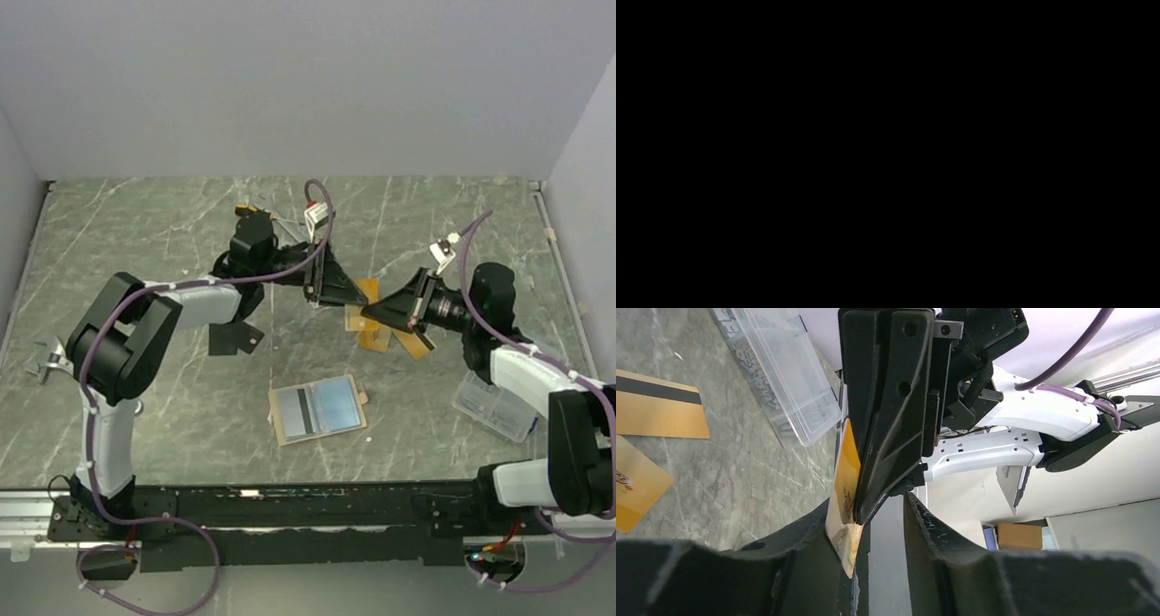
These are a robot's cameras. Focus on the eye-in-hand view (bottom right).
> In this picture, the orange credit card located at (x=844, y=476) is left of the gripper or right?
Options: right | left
left
